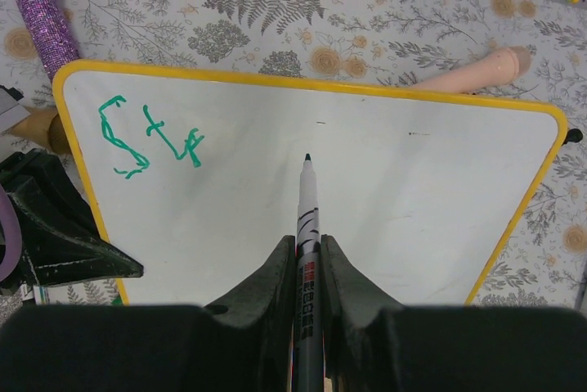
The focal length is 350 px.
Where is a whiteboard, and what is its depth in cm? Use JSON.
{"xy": [432, 159], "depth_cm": 26.6}
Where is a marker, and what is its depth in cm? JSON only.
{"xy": [307, 337], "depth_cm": 9.8}
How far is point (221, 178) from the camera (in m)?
0.270
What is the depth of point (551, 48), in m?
0.526
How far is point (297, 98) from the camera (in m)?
0.236
